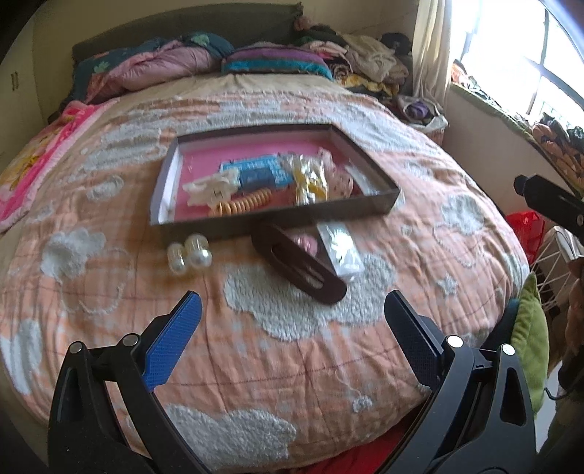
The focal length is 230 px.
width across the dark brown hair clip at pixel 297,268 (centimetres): 3
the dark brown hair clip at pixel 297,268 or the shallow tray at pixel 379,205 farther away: shallow tray
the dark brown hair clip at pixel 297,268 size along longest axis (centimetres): 11
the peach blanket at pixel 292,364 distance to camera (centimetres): 16
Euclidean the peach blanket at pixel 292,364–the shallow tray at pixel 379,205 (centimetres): 21
